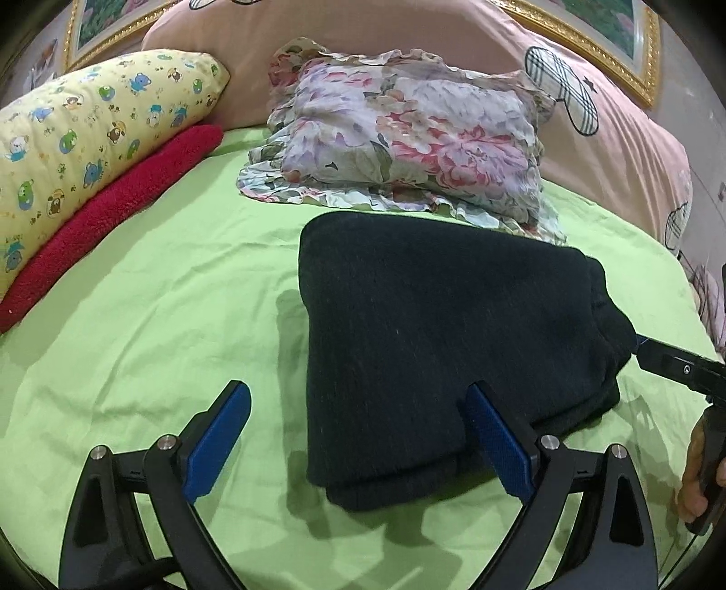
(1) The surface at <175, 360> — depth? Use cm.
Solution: approximately 15.5cm
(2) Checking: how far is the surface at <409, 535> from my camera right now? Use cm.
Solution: approximately 10.9cm
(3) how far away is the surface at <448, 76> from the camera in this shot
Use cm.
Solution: approximately 27.7cm
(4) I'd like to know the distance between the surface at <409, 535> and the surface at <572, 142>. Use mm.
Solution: approximately 607mm
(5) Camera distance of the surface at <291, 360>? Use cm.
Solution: approximately 17.1cm
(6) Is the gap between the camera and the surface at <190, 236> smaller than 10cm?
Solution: no
